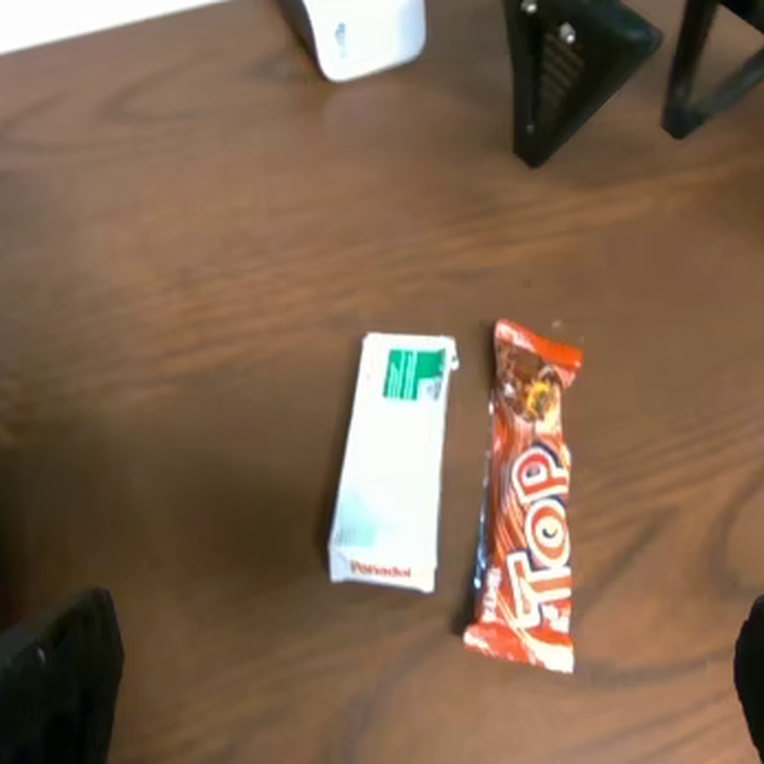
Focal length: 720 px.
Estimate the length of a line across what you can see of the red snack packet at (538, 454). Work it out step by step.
True span ≈ 17.3 cm
Endpoints: (518, 658), (549, 344)
Span in the image = √((549 - 518)² + (658 - 344)²) = 316 px
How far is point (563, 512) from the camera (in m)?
0.358
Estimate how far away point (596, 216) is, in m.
0.483
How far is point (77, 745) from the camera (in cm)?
8.5
